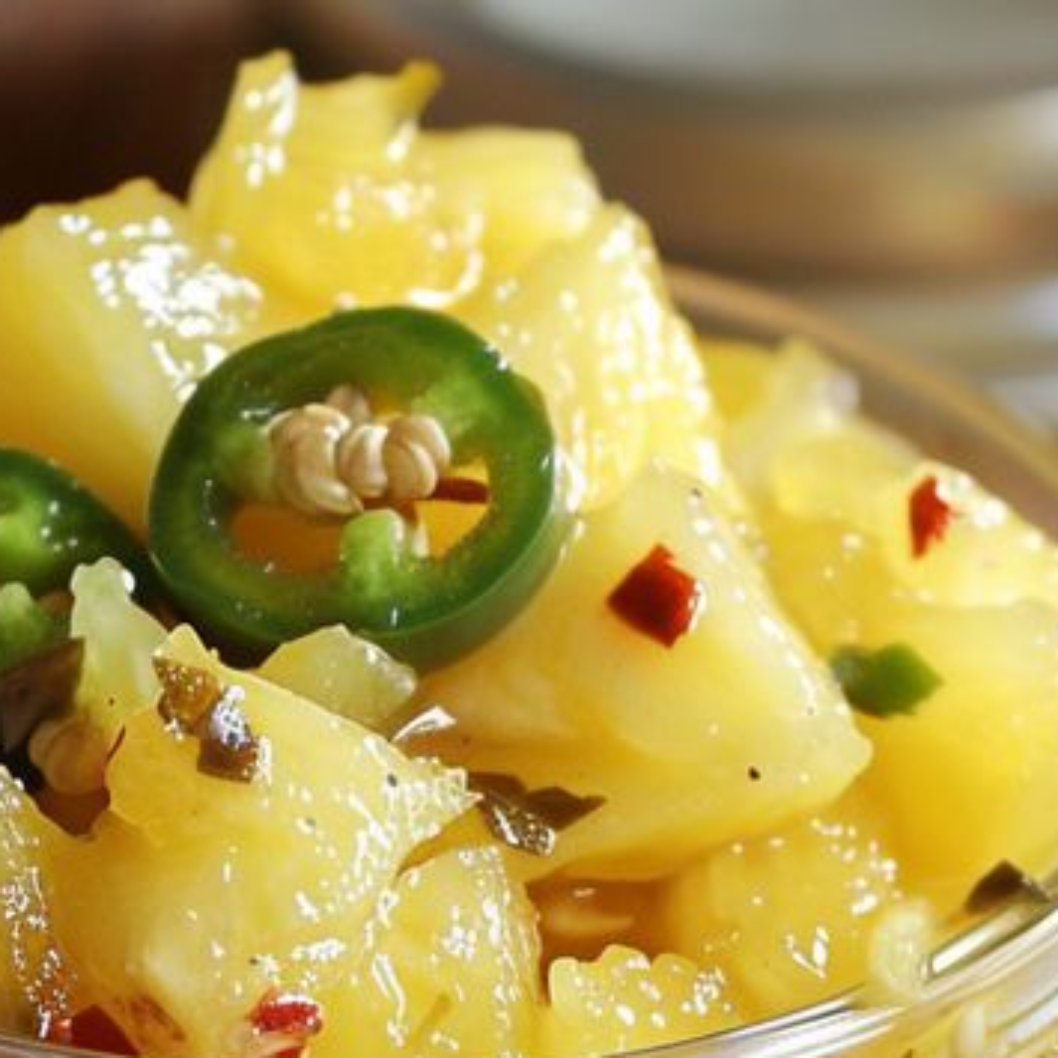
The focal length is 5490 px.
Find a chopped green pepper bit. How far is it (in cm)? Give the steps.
Location: (359, 487)
Edge pixels: (150, 511), (555, 463)
Apparent span = √((555 − 150)² + (511 − 463)²) = 408 px
Physical span ≈ 1.9 cm
Distance from the camera = focal length × physical span ÷ apparent span = 5490 × 1.9 ÷ 408 = 25.6 cm
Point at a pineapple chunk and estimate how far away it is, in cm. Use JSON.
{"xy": [976, 636], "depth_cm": 26.7}
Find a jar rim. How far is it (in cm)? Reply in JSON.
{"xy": [743, 1050], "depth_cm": 24.9}
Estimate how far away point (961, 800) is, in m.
0.266
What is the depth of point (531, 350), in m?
0.269
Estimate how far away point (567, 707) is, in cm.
25.7
